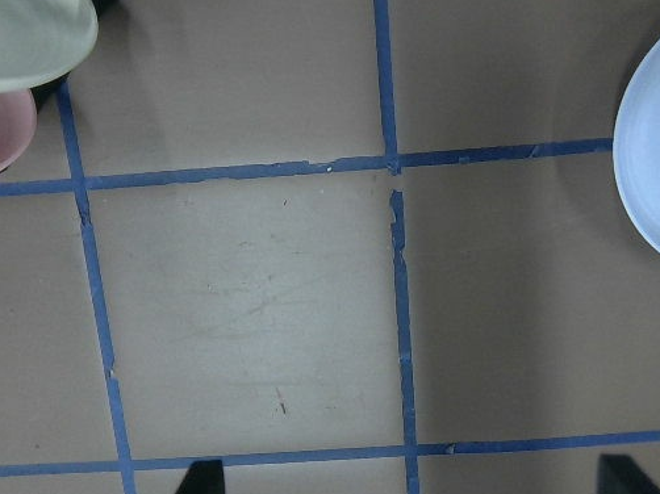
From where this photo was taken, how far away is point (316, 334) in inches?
19.3 inches
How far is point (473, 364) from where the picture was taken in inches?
19.2 inches
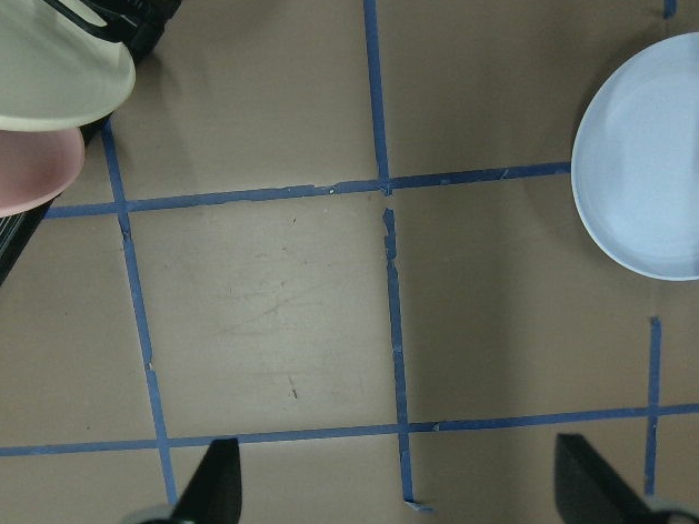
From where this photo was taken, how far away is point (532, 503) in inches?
20.6 inches
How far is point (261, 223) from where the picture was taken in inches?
18.6 inches
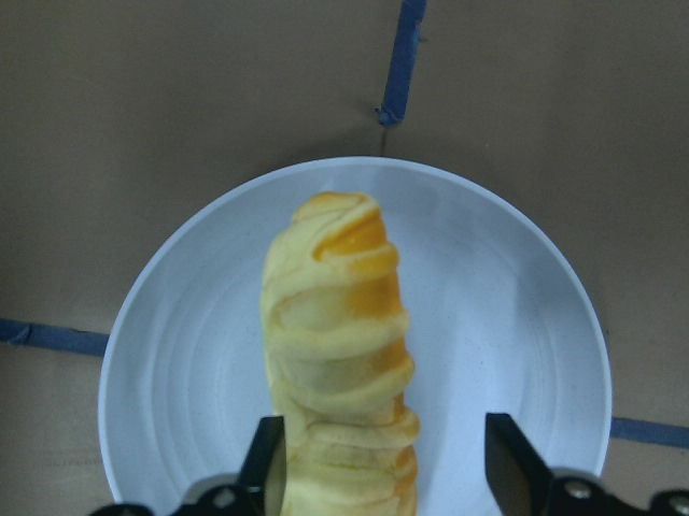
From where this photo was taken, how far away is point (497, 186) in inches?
8.5 inches
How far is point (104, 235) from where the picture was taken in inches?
8.3 inches
